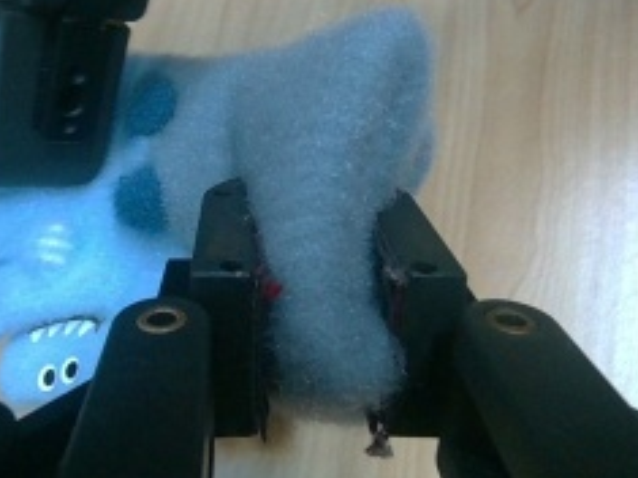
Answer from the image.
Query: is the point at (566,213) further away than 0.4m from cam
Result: no
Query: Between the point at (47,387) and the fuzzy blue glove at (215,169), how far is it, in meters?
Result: roughly 0.049m
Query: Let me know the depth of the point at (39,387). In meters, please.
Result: roughly 0.102m
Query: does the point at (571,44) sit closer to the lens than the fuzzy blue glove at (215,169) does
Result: no
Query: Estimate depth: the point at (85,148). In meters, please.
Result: roughly 0.103m
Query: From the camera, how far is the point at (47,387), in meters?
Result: roughly 0.101m
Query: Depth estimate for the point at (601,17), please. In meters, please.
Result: roughly 0.231m
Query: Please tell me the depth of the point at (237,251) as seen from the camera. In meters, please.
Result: roughly 0.076m
